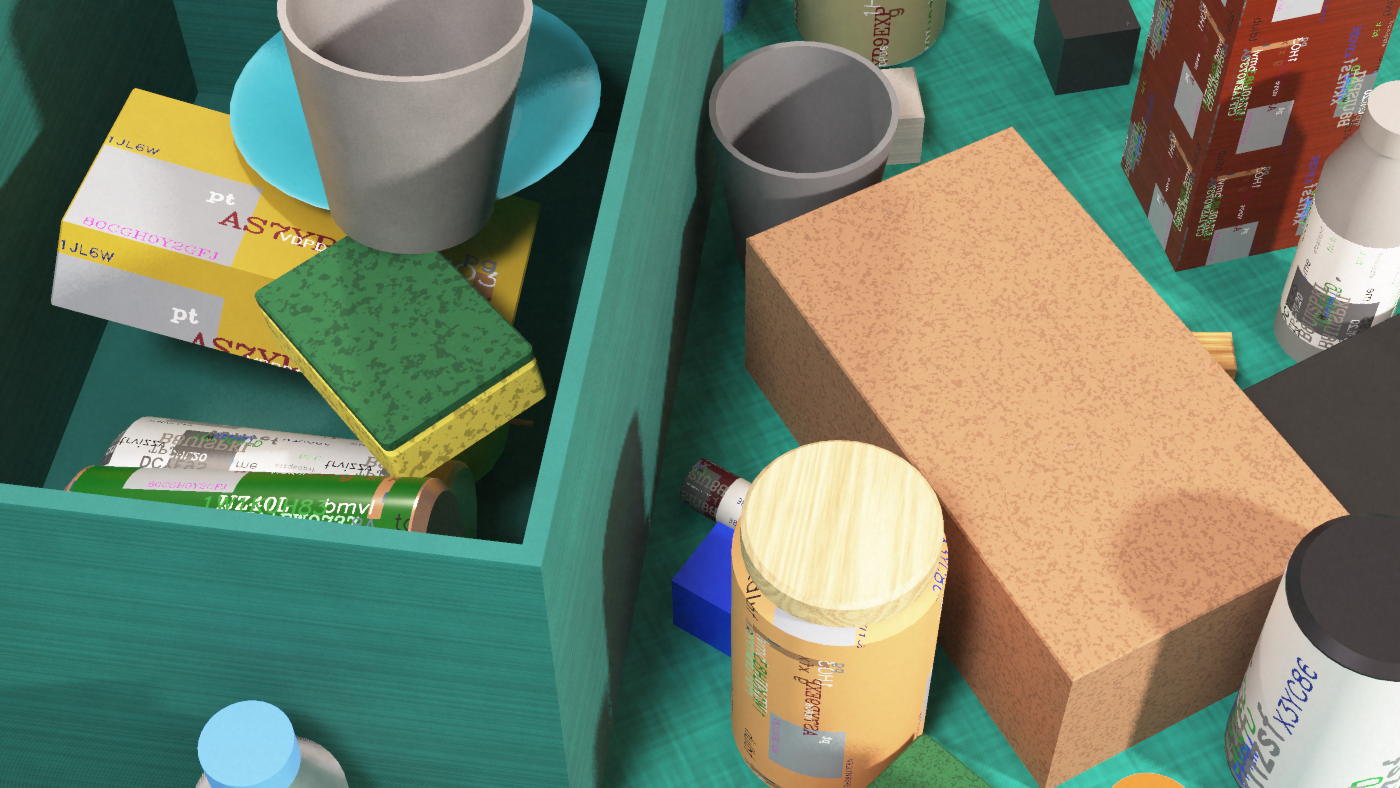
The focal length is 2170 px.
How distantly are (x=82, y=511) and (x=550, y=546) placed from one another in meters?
0.137

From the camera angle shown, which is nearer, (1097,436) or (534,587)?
(534,587)

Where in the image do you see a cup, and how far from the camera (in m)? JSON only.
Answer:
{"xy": [798, 132], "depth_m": 0.965}

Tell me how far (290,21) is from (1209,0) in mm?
367

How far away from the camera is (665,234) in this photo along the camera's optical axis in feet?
2.741

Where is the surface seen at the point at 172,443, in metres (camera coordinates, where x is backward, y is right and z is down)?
(-0.811, -0.197, 0.018)

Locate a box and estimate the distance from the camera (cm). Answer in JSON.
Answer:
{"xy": [1039, 443], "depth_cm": 81.1}

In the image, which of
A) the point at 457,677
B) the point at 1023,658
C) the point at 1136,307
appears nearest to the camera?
the point at 457,677

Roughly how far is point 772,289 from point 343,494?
8.53 inches

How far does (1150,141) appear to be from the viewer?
96.7 centimetres

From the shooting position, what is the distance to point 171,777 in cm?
77.5

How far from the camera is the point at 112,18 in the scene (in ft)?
3.033

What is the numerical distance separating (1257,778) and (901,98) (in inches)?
14.02

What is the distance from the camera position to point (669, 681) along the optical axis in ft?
2.790

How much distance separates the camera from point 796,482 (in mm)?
732

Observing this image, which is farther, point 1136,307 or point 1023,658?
point 1136,307

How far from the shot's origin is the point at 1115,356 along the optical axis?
2.739 ft

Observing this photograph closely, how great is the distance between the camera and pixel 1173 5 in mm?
910

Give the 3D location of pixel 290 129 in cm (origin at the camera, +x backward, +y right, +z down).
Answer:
(-86.6, -16.3, -10.5)
